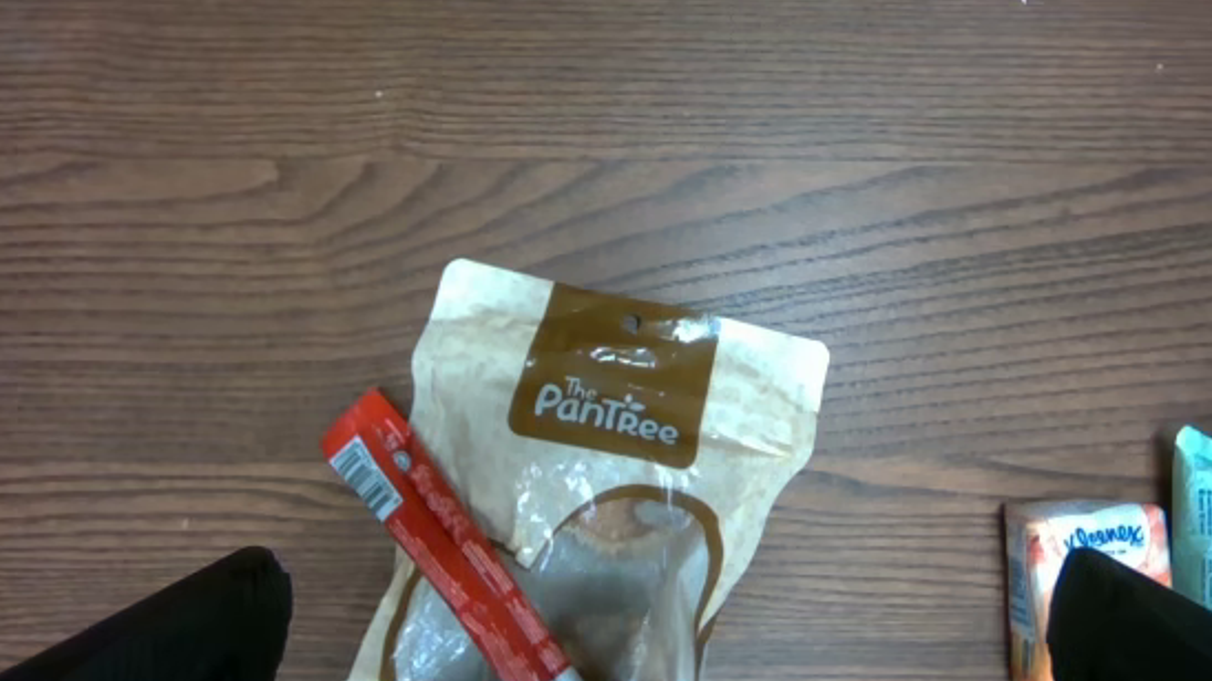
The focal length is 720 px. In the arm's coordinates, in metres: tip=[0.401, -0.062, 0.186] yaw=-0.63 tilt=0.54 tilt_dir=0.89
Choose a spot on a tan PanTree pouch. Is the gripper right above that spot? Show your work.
Tan PanTree pouch: at (613, 421)
Spot straight below the gripper: (641, 469)
Offset right in the image ≈ -0.011 m
Offset up in the image ≈ 0.017 m
Image right, in the arm's axes = (cos(yaw), sin(yaw)) = (cos(-0.63), sin(-0.63)) = (0.808, -0.589)
Image up, in the arm's axes = (-sin(yaw), cos(yaw)) = (0.589, 0.808)
Move = offset right · image right + offset up · image up = -0.011 · (0.808, -0.589) + 0.017 · (0.589, 0.808) = (0.001, 0.020) m
Target = tip + move = (0.401, -0.062) + (0.001, 0.020) = (0.402, -0.042) m
Distance to move = √(0.001² + 0.020²) = 0.02002 m
Lined up (within 0.02 m)? 0.02002 ≥ 0.02, so no
